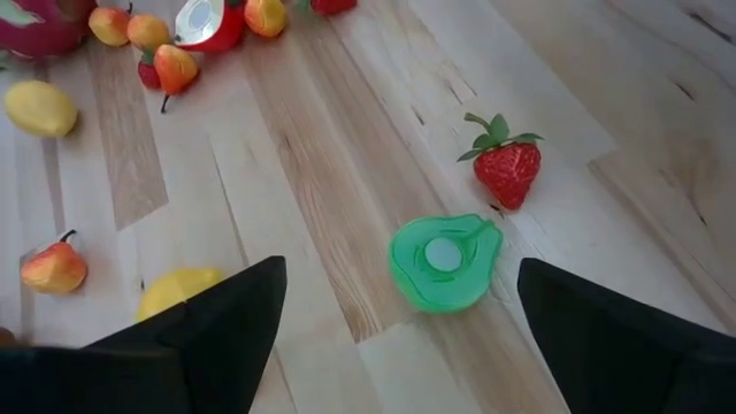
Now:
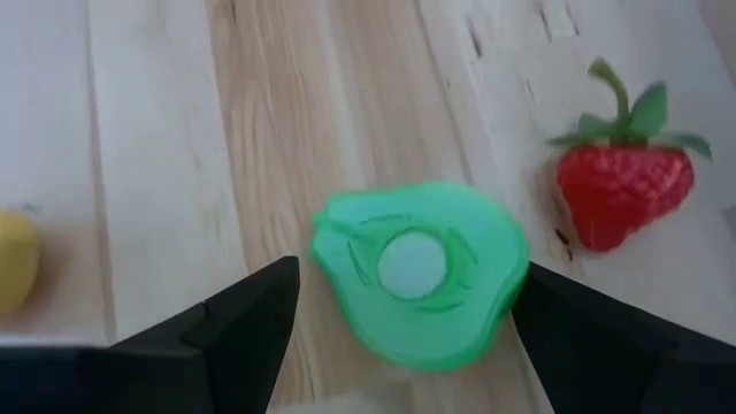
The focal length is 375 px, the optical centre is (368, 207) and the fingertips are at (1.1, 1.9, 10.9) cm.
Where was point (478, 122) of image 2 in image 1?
[431, 159]
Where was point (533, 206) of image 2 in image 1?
[475, 197]
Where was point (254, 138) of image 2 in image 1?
[314, 204]
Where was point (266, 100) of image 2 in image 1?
[315, 183]
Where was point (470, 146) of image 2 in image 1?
[430, 174]
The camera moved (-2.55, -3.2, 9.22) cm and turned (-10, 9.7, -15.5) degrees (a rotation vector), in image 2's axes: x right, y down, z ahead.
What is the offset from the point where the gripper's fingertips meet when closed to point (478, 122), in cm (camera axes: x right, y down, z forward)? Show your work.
Same point in image 1: (431, 159)
Lens distortion: small
Corrected for the turn = (431, 159) rotated by (10, -9.7, 15.5) degrees = (388, 103)
Shift in x = 388 - 478 = -90 px
Pixels from centre = 388 - 368 = 20 px
Depth = (focal length * move right - pixels from centre * move ahead) / shift = (375 * (-2.55) - 20 * 9.22) / (-90) = (-956.25 - 184.4) / (-90) = -1140.65 / (-90) = 12.7 cm
Right of the camera = (x - centre x) * depth / focal length = (478 - 368) * 12.7 / 375 = 3.7 cm
Down from the camera = (y - centre y) * depth / focal length = (122 - 207) * 12.7 / 375 = -2.9 cm
From the fingertips = (right, down, depth) - fingertips = (3.7, -2.9, 12.7) - (1.1, 1.9, 10.9) = (2.6, -4.8, 1.8) cm
Between the fingers? no
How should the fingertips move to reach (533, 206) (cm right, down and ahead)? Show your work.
Same point in image 1: (475, 197)
Lens distortion: small
Corrected for the turn = (475, 197) rotated by (10, -9.7, 15.5) degrees = (418, 153)
Shift in x = 418 - 533 = -115 px
Pixels from centre = 418 - 368 = 50 px
Depth = (focal length * move right - pixels from centre * move ahead) / shift = (375 * (-2.55) - 50 * 9.22) / (-115) = (-956.25 - 461) / (-115) = -1417.25 / (-115) = 12.3 cm
Right of the camera = (x - centre x) * depth / focal length = (533 - 368) * 12.3 / 375 = 5.4 cm
Down from the camera = (y - centre y) * depth / focal length = (206 - 207) * 12.3 / 375 = 0.0 cm
From the fingertips = (right, down, depth) - fingertips = (5.4, 0.0, 12.3) - (1.1, 1.9, 10.9) = (4.3, -1.9, 1.4) cm
Between the fingers? no
